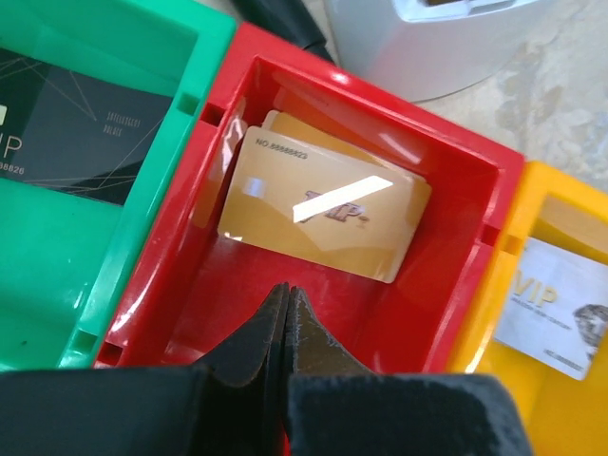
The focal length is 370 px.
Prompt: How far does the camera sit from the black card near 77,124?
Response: 16.9 cm.

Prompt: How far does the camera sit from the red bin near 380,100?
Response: 13.5 cm.

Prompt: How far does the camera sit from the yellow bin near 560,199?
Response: 14.5 cm.

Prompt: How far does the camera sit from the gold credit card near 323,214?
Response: 17.7 cm.

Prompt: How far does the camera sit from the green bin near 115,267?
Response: 12.6 cm.

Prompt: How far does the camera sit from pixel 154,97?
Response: 17.3 cm.

